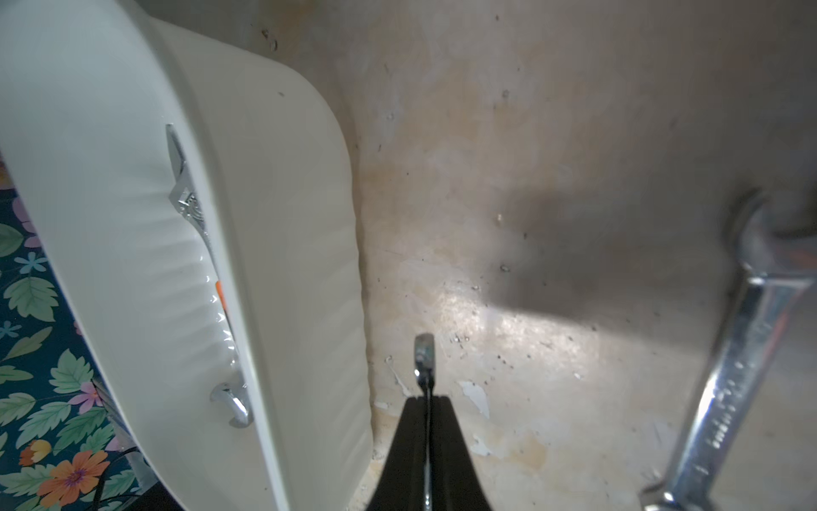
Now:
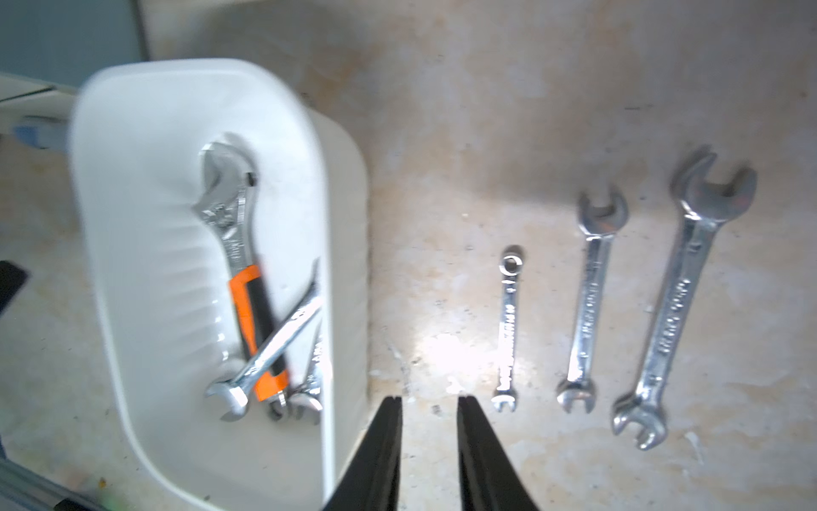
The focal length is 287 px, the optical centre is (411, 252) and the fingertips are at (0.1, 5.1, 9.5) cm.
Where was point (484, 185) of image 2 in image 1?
[533, 167]
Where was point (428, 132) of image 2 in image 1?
[436, 76]
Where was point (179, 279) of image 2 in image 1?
[168, 278]
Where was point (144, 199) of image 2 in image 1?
[106, 187]
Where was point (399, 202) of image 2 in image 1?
[398, 193]
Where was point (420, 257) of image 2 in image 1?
[431, 275]
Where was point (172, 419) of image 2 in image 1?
[178, 425]
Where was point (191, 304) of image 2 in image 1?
[187, 304]
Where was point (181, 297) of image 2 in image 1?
[175, 297]
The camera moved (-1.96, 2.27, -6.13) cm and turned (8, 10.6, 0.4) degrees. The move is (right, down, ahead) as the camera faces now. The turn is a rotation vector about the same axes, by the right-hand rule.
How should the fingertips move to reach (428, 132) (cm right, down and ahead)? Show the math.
Same point in image 1: (436, 76)
Lens distortion: small
Corrected for the turn = (436, 76) rotated by (-8, -10.6, -0.4) degrees = (382, 127)
Disparity in x = 382 - 428 = -46 px
Pixels from centre = 382 - 411 = -29 px
Depth = (focal length · move right - pixels from centre · move ahead) / disparity = (287 · (-1.96) - (-29) · (-6.13)) / (-46) = (-562.52 - 177.77) / (-46) = -740.29 / (-46) = 16.1 cm
Right of the camera ≈ 0.9 cm
Down from the camera ≈ -6.3 cm
From the fingertips = (right, down, depth) - fingertips = (0.9, -6.3, 16.1) - (0.1, 5.1, 9.5) = (0.8, -11.4, 6.6) cm
Would the fingertips close on that exact spot? no
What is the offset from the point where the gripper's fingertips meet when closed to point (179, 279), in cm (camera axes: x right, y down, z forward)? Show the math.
Same point in image 1: (168, 278)
Lens distortion: small
Corrected for the turn = (168, 278) rotated by (-8, -10.6, -0.4) degrees = (50, 332)
Disparity in x = 50 - 179 = -129 px
Pixels from centre = 50 - 411 = -361 px
Depth = (focal length · move right - pixels from centre · move ahead) / disparity = (287 · (-1.96) - (-361) · (-6.13)) / (-129) = (-562.52 - 2212.93) / (-129) = -2775.45 / (-129) = 21.5 cm
Right of the camera ≈ -17.5 cm
Down from the camera ≈ 1.9 cm
From the fingertips = (right, down, depth) - fingertips = (-17.5, 1.9, 21.5) - (0.1, 5.1, 9.5) = (-17.6, -3.2, 12.0) cm
Would the fingertips close on that exact spot? no
